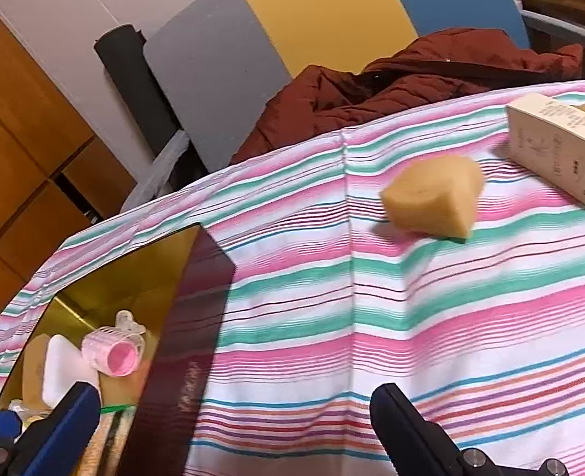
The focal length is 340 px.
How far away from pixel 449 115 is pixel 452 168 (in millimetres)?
176

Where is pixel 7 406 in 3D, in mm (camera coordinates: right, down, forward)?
(-320, 184, 242)

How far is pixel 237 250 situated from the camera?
0.312m

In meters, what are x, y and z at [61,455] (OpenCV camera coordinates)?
(-0.060, 0.057, 0.059)

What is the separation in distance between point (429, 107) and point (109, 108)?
132.2cm

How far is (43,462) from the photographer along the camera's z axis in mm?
50

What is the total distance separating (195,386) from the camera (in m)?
0.196

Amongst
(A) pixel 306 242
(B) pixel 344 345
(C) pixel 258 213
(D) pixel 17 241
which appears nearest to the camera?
(B) pixel 344 345

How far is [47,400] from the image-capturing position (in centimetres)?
17.9

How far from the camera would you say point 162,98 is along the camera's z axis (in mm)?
1048

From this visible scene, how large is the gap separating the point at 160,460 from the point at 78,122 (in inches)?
58.24

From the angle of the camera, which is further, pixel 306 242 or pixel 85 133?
pixel 85 133

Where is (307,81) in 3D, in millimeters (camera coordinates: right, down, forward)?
(36, -278, 552)

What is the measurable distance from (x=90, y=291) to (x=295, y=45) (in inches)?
31.38

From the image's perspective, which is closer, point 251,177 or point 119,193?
point 251,177

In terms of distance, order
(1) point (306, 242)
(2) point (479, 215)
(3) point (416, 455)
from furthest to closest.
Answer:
(1) point (306, 242) > (2) point (479, 215) > (3) point (416, 455)

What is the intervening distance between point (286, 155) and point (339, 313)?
0.264 m

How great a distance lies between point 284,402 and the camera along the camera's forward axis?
0.174m

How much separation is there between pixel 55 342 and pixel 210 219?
0.221 m

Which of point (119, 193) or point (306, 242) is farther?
point (119, 193)

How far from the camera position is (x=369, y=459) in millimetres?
129

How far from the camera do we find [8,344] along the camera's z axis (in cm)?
48.0

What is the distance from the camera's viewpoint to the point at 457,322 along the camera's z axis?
0.545ft
